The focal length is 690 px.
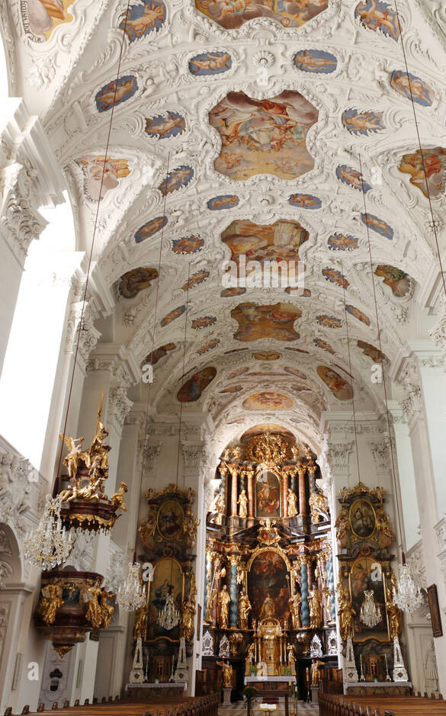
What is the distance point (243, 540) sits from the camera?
3135 centimetres

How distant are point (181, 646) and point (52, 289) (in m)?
11.7

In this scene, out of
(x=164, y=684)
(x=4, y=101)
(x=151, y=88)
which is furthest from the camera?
(x=164, y=684)

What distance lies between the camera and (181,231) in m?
15.3

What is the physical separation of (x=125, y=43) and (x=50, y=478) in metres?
7.09

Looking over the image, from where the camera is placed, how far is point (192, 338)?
20.4 metres

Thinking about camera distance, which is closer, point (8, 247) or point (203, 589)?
point (8, 247)

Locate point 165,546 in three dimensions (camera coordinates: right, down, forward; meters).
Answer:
(-1.71, 5.62, 21.44)

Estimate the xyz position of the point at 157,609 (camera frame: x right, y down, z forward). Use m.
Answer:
(-1.85, 7.17, 20.60)

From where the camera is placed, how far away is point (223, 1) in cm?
1011

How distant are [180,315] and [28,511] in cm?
855

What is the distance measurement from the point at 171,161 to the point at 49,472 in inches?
239

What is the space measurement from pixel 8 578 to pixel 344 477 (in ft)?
43.4

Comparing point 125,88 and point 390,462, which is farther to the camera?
point 390,462

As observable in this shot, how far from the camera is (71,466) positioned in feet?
35.9

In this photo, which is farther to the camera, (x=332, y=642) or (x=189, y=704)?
(x=332, y=642)

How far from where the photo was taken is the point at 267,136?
1307 centimetres

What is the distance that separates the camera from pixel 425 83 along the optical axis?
405 inches

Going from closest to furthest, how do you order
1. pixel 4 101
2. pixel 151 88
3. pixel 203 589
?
pixel 4 101 < pixel 151 88 < pixel 203 589

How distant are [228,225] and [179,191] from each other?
1976 mm

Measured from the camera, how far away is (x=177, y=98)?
38.4ft

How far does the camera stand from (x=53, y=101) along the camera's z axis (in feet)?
32.6

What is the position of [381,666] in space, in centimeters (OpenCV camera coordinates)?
(435, 840, 1937)
